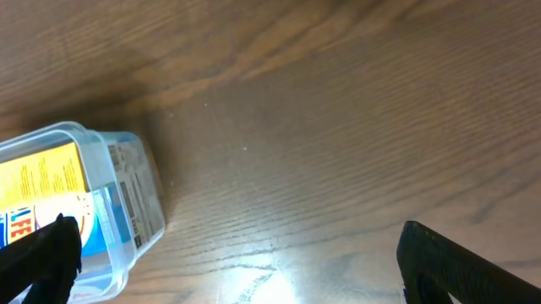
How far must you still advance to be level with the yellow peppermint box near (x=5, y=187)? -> approx. 13.9 cm
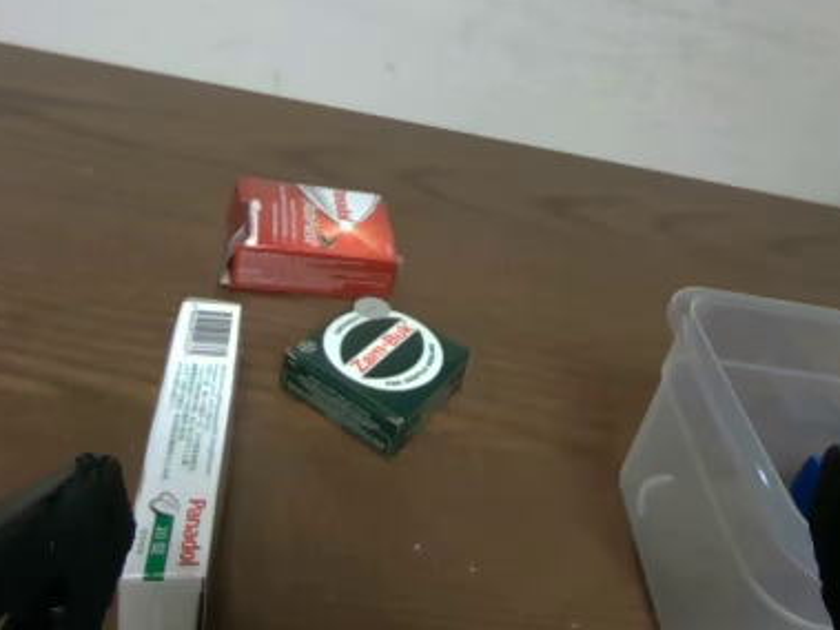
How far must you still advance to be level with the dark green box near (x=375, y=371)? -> approx. 18.9 cm
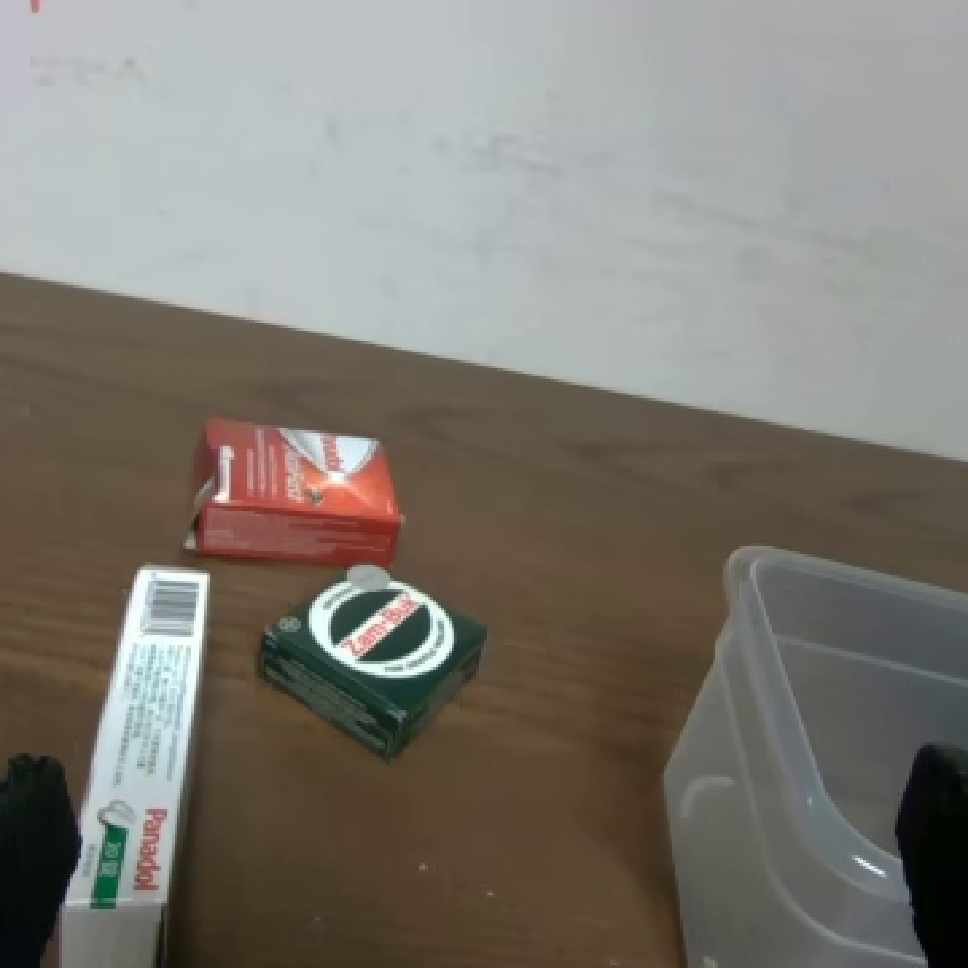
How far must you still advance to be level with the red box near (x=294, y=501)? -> approx. 26.6 cm
